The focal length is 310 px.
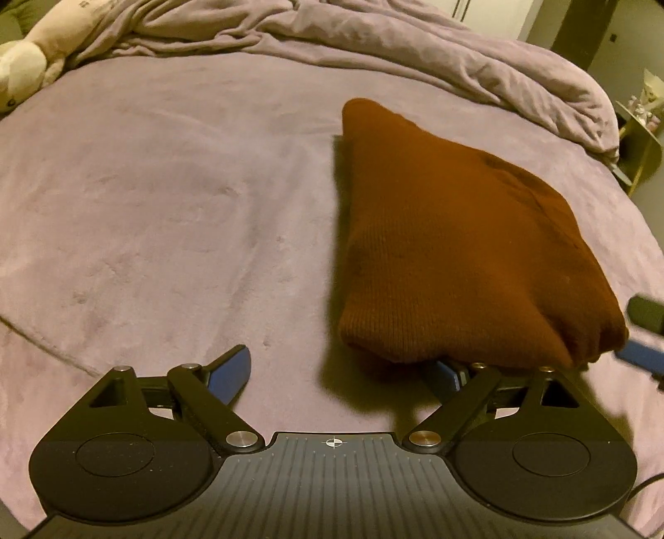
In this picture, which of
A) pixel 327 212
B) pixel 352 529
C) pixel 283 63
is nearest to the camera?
pixel 352 529

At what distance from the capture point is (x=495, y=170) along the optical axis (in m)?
0.262

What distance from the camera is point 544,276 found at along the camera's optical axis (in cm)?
17.1

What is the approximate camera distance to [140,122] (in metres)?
0.288

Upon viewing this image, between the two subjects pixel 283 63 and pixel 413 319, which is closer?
pixel 413 319

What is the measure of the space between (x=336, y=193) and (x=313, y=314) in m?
0.114

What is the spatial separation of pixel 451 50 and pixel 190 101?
498 mm

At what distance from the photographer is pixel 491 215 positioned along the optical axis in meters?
0.194

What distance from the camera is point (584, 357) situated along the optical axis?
0.153 m

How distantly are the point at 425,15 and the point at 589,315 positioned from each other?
0.926m

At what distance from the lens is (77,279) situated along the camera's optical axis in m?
0.164

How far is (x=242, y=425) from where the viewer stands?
65mm

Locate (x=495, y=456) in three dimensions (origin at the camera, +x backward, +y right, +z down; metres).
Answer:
(-0.050, 0.034, 0.038)

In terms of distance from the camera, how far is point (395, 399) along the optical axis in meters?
0.158

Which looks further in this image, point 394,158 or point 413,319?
point 394,158

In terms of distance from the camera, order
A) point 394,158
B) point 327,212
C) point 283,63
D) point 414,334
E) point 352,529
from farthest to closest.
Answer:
point 283,63, point 327,212, point 394,158, point 414,334, point 352,529

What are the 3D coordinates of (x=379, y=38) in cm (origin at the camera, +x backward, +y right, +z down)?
(-47.2, 9.2, -45.8)

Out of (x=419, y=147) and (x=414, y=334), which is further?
(x=419, y=147)

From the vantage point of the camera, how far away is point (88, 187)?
21.6 cm

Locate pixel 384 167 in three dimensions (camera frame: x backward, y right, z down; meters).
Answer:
(-0.202, 0.036, -0.073)

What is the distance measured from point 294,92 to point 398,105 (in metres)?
0.150

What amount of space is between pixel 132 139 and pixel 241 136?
0.418ft

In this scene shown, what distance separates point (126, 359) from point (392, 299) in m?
0.153
